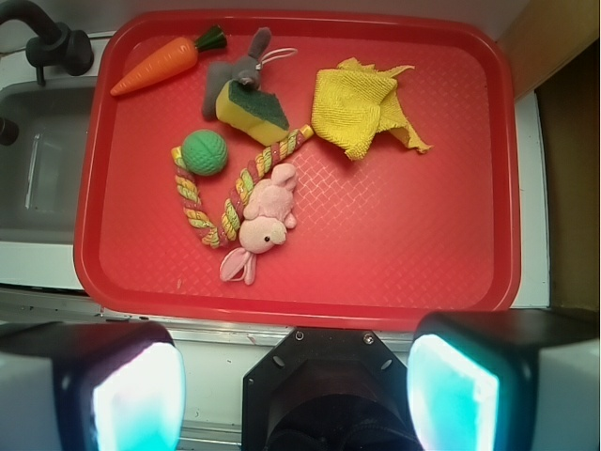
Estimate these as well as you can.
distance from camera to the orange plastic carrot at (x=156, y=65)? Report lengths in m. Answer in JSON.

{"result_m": 0.291}

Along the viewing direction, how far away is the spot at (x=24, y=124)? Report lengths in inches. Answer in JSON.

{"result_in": 12.5}

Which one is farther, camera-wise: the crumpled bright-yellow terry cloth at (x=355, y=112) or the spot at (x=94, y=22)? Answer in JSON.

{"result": "spot at (x=94, y=22)"}

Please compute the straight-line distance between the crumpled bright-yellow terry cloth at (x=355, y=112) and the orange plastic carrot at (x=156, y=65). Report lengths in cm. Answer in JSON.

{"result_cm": 19.6}

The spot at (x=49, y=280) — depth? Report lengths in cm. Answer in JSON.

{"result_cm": 30.1}

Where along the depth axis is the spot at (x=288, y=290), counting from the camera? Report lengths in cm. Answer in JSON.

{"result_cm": 27.9}

